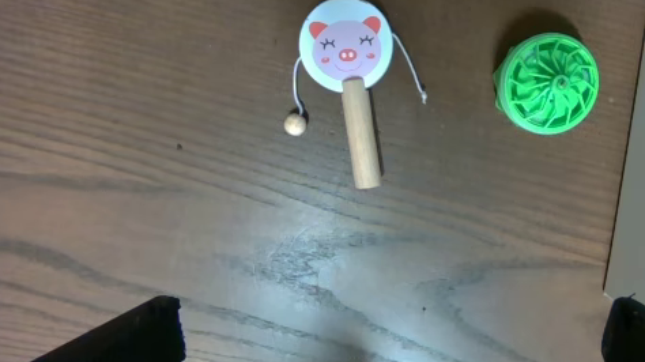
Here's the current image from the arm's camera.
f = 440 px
Is the pig-faced rattle drum to the gripper's left or to its right?
Answer:
left
If the gripper moves 9 in in the direction it points, is it still short of the pig-faced rattle drum, or not? Answer yes or no.
Answer:
no
How far does the arm still need to advance before the fingertips are even with the wooden handle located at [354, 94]? Report lengths in inches.
Answer:
6 in
left or right of the jaws: the wooden handle
Answer:
left
